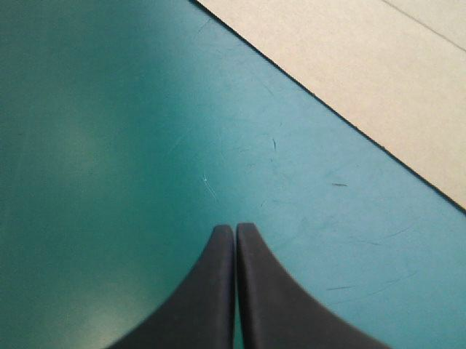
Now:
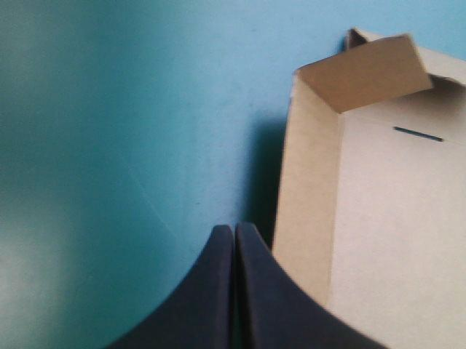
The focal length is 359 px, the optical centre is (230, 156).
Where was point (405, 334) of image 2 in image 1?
[335, 66]
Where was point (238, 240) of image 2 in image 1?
on the gripper
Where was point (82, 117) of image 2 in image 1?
out of view
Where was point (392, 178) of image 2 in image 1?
out of view
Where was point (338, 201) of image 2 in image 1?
out of view
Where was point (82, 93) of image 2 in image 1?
out of view
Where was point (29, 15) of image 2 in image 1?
out of view
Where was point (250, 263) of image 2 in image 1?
on the gripper
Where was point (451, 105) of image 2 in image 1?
out of view
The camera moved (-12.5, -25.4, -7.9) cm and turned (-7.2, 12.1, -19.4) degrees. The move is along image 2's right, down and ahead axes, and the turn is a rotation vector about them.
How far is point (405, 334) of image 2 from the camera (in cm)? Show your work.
In image 1: (335, 66)
Lens distortion: small
Corrected for the turn = (335, 66) rotated by (7.2, -12.1, 19.4) degrees = (291, 50)
Parallax in y = 50 - 334 = -284 px
Pixels from centre = 50 - 156 = -106 px
Depth = (focal length * move down - pixels from centre * move ahead) / parallax = (359 * (-25.4) - (-106) * (-7.9)) / (-284) = (-9118.6 - 837.4) / (-284) = -9956 / (-284) = 35.1 cm
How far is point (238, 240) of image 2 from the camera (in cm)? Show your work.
In image 1: it moves with the camera, so can't triangulate
Depth: about 10.3 cm
